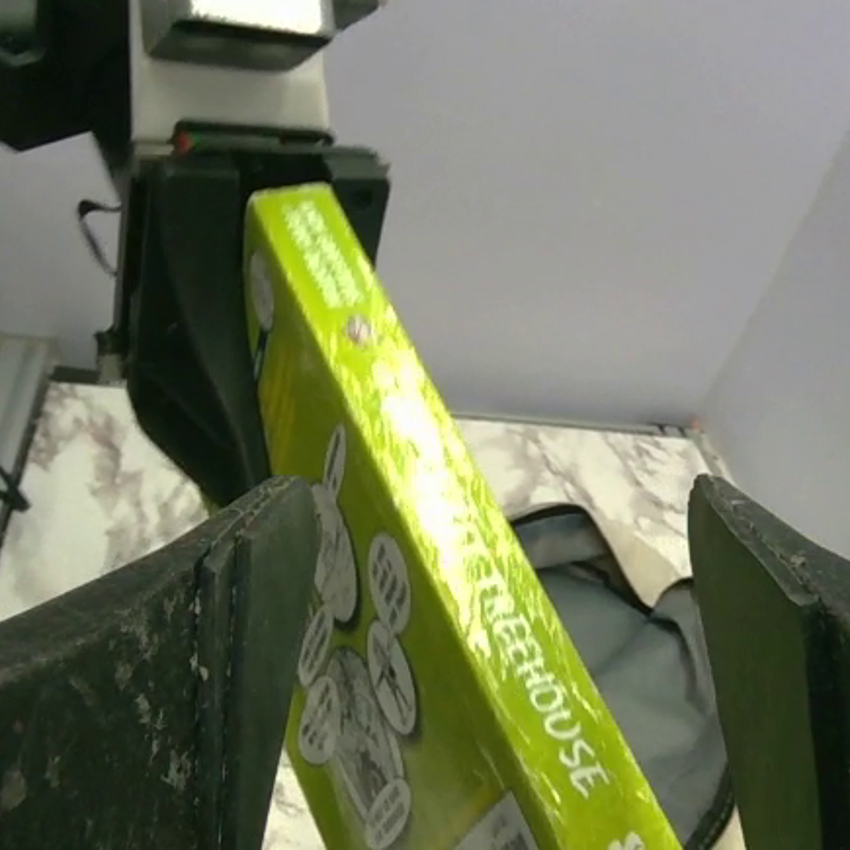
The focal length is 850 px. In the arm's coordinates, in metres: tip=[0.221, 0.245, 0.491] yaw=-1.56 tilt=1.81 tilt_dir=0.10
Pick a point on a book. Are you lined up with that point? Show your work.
Book: at (421, 557)
Going straight down, the gripper lands at: (437, 636)
Offset right in the image ≈ -0.007 m
Offset up in the image ≈ 0.010 m
Image right, in the arm's axes = (cos(yaw), sin(yaw)) = (cos(-1.56), sin(-1.56)) = (0.011, -1.000)
Image up, in the arm's axes = (-sin(yaw), cos(yaw)) = (1.000, 0.011)
Move = offset right × image right + offset up × image up = -0.007 × (0.011, -1.000) + 0.010 × (1.000, 0.011) = (0.010, 0.007) m
New position = tip + move = (0.221, 0.245) + (0.010, 0.007) = (0.231, 0.252) m
Length of the move = √(0.010² + 0.007²) = 0.012 m
Lined up (within 0.02 m)? 0.012 < 0.02, so yes
